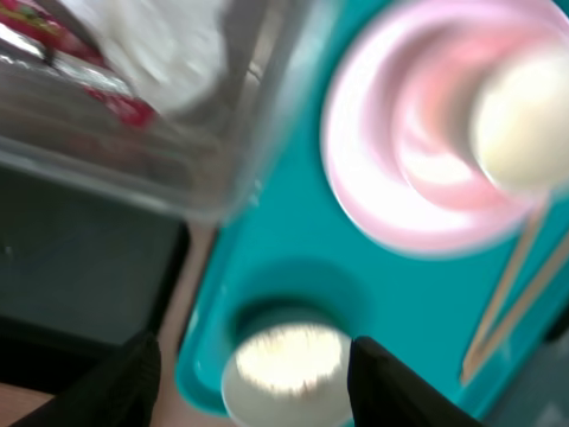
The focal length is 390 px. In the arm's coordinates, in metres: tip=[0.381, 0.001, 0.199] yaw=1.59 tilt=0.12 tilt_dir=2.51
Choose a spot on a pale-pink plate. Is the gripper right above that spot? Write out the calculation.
Pale-pink plate: pixel (419, 229)
Going straight down, the gripper lands at: (240, 210)
Error right in the picture ≈ 0.143 m
Error up in the picture ≈ -0.051 m
Picture right, in the arm's axes = (cos(yaw), sin(yaw)) = (cos(1.59), sin(1.59)) = (-0.019, 1.000)
Picture up, in the arm's axes = (-sin(yaw), cos(yaw)) = (-1.000, -0.019)
Move = error right * picture right + error up * picture up = 0.143 * (-0.019, 1.000) + (-0.051) * (-1.000, -0.019) = (0.048, 0.144) m
Goal = tip + move = (0.381, 0.001) + (0.048, 0.144) = (0.429, 0.145) m
Length of the move = sqrt(0.048^2 + 0.144^2) = 0.152 m
Lined up (within 0.02 m)? 0.152 >= 0.02, so no
